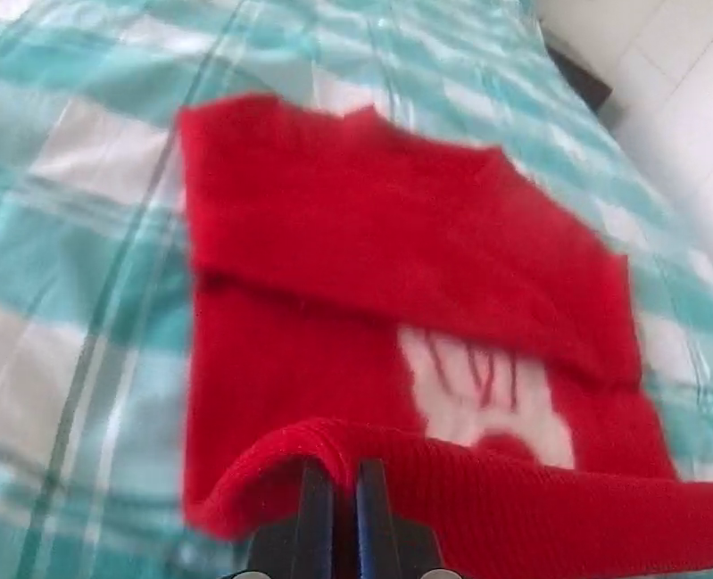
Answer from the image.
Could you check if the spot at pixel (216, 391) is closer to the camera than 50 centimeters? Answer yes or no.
yes

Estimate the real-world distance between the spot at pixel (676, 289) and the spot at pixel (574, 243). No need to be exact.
18 centimeters

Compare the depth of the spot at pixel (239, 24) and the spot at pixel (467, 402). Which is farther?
the spot at pixel (239, 24)

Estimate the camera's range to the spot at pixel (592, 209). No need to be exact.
58 centimeters

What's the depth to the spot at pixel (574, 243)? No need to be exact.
48 centimeters

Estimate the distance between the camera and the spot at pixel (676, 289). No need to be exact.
55 centimeters

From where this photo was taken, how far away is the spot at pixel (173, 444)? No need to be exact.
21 centimeters

